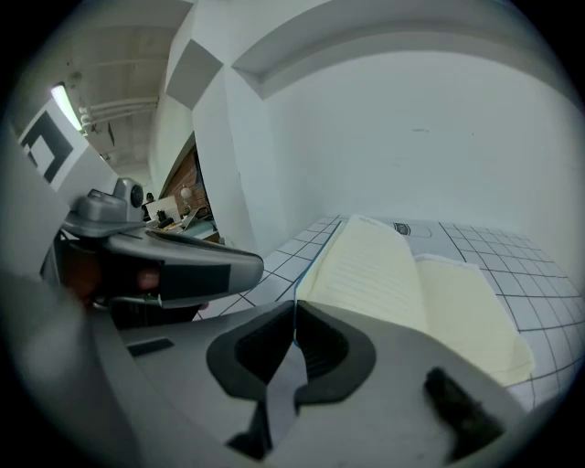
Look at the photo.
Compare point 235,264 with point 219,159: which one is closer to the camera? point 235,264
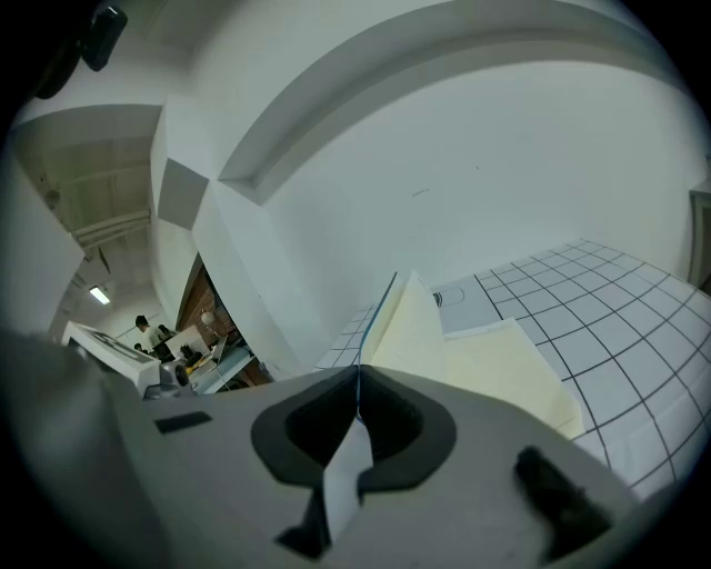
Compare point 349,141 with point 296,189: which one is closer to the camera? point 349,141
